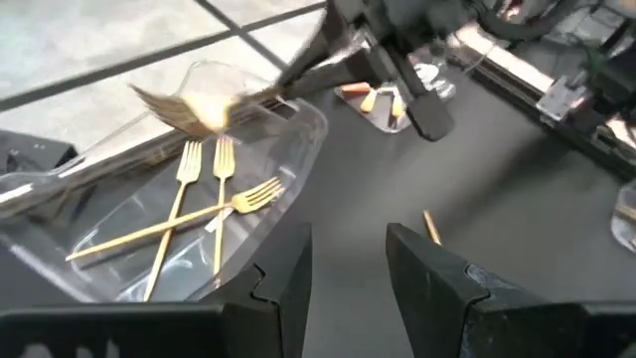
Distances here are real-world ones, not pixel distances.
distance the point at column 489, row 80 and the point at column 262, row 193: 0.537m
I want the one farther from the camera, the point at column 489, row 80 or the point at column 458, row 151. the point at column 489, row 80
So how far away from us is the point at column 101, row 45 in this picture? 1.741m
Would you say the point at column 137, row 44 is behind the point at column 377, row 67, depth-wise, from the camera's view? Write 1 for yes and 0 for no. 1
